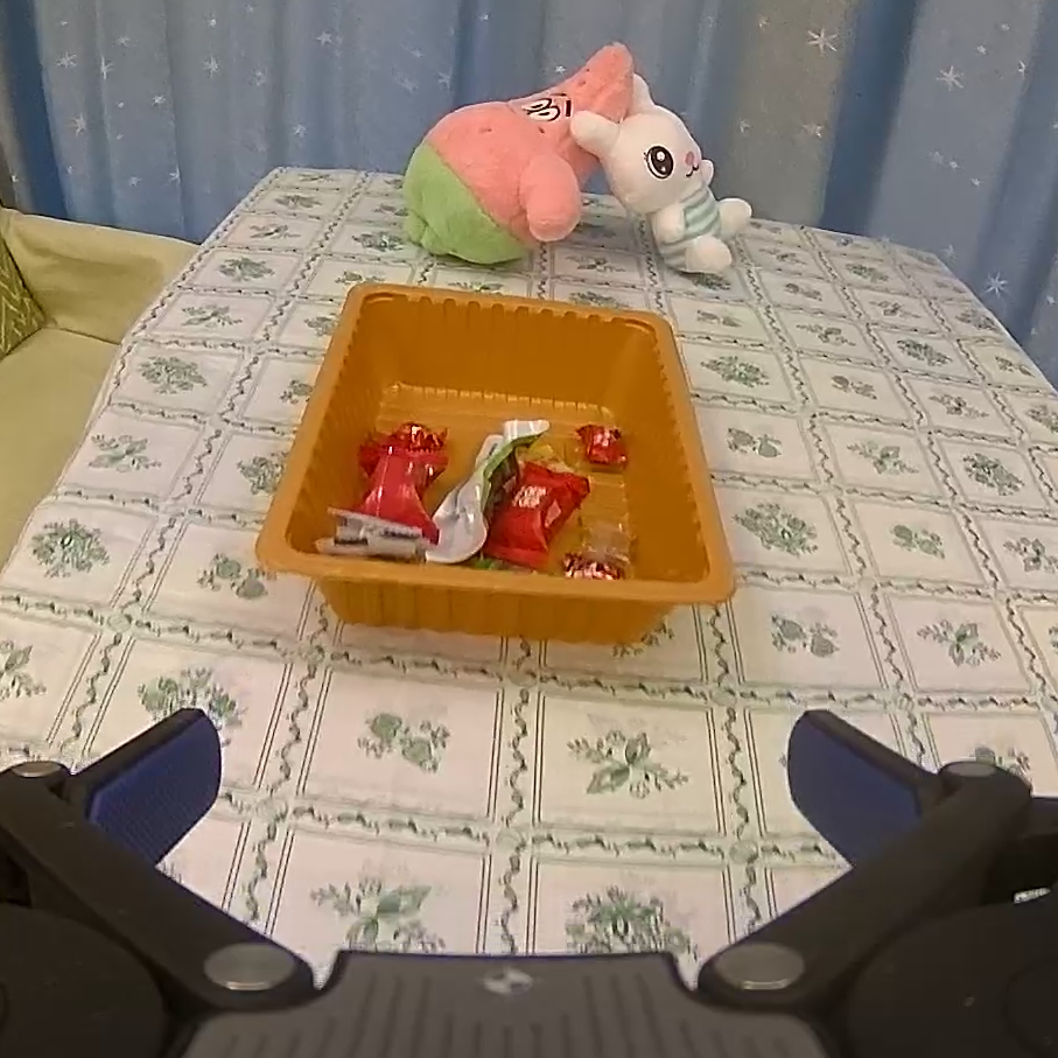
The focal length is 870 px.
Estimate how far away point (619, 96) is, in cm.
72.5
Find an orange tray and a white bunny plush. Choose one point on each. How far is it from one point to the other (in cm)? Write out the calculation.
Orange tray: pixel (651, 364), depth ~ 55.9 cm
White bunny plush: pixel (671, 176), depth ~ 72.4 cm
Offset across the image ~ 20.5 cm
Depth offset = 72.4 - 55.9 = 16.5 cm
Total distance = sqrt(offset across the image**2 + depth offset**2) = sqrt(20.5**2 + 16.5**2) = 26.3 cm
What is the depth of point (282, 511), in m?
0.395
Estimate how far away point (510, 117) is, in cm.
71.0
